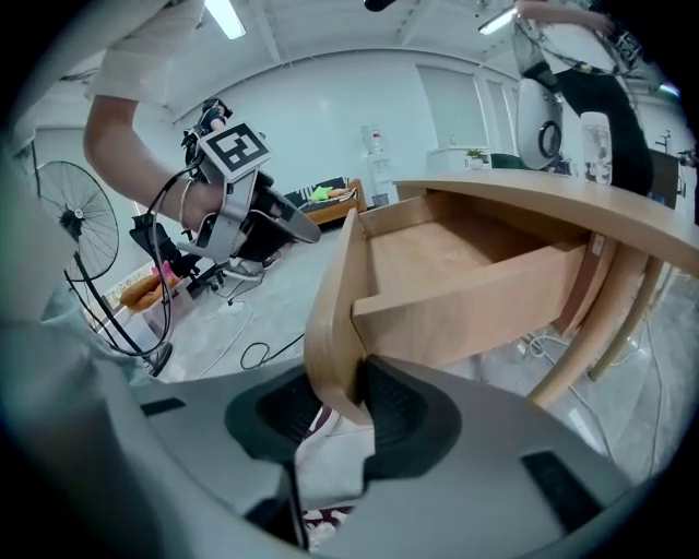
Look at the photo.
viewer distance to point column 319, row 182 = 2.227 meters
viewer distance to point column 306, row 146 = 1.960 meters
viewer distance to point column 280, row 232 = 0.216 meters
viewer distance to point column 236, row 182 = 0.145 meters
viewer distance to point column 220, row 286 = 1.424 meters
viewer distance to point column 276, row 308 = 0.871 meters
